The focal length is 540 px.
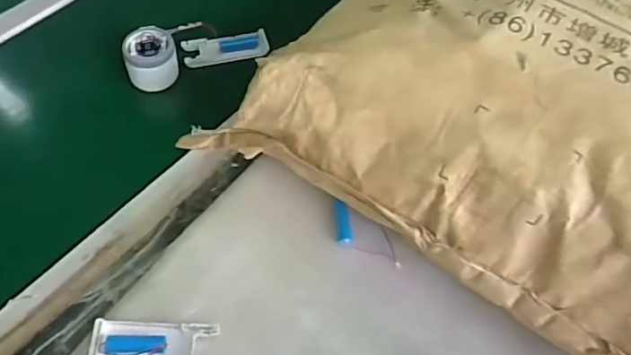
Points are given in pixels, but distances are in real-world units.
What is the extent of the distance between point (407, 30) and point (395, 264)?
0.220 m

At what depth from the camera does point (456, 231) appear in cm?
41.7

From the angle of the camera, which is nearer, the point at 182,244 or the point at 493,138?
the point at 493,138

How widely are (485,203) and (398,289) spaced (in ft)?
0.504

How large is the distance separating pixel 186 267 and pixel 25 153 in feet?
1.382

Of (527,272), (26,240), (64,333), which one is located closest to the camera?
(527,272)

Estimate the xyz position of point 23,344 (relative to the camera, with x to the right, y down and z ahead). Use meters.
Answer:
(-0.246, 0.141, 0.449)

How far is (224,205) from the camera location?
53.3 centimetres

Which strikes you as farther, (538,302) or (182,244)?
(182,244)

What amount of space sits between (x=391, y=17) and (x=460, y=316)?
26.5cm

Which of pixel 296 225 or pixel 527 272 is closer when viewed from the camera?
pixel 527 272

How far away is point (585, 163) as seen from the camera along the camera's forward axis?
373mm

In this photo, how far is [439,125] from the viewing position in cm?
39.4

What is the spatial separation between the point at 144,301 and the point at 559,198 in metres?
0.347

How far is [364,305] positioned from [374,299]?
0.035 feet

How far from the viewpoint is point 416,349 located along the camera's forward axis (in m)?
0.508

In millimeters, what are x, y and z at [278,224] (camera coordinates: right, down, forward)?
(-37, 46, 534)

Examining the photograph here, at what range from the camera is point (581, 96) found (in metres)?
0.386

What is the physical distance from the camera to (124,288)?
487mm

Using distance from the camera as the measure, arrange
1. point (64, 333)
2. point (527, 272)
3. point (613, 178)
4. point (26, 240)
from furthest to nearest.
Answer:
point (26, 240) > point (64, 333) > point (527, 272) > point (613, 178)

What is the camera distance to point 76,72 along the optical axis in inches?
30.36

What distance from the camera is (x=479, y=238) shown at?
1.359 ft

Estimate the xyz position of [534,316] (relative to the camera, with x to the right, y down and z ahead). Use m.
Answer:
(0.161, 0.102, 0.424)
